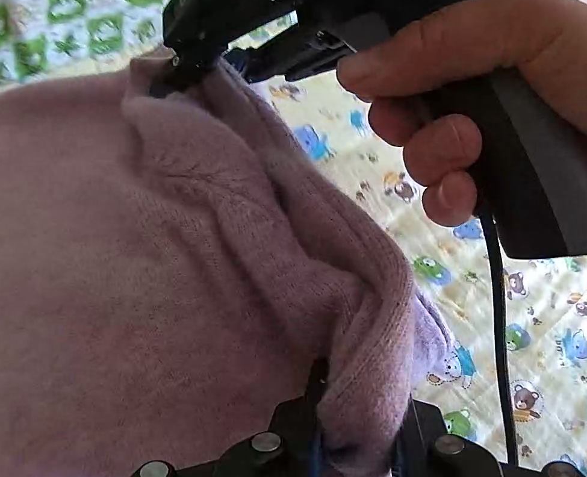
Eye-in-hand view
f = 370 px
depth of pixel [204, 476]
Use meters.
Around 0.066 m.
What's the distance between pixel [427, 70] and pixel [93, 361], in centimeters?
14.8 cm
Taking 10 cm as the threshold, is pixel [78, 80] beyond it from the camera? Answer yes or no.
yes
